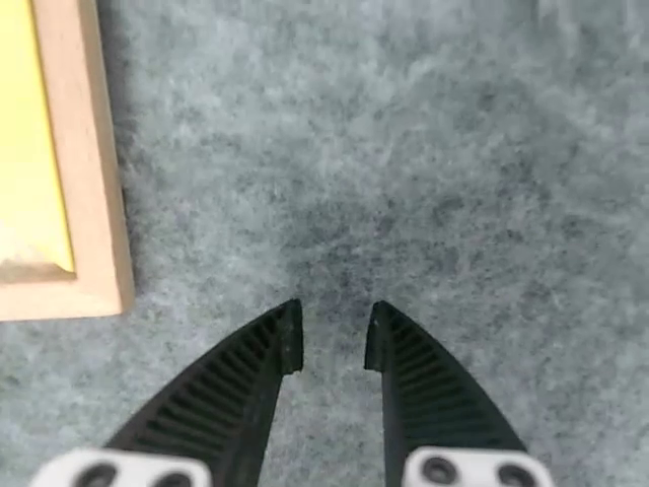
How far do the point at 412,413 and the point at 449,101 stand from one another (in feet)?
0.247

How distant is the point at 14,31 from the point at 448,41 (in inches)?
3.98

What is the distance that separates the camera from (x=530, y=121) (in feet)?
0.386

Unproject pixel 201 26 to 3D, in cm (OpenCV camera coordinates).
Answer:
(-3.2, -5.2, 11.1)

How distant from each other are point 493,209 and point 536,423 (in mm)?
67

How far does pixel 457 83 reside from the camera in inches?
4.52

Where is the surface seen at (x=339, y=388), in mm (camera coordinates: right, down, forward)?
(1, 42, 132)

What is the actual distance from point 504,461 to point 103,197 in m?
0.102

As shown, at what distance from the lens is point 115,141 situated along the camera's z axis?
0.116m

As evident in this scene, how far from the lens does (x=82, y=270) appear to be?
0.112 m

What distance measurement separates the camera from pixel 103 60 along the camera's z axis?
0.112 metres

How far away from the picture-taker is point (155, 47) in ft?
0.366

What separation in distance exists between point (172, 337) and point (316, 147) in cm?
6.6

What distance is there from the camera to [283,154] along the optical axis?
0.118 meters

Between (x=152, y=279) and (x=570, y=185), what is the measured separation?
0.376 feet

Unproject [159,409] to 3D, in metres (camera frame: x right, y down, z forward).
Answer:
(-0.033, 0.031, 0.086)

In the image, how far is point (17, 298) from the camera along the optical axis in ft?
0.373

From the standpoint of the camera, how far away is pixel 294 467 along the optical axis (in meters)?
0.138
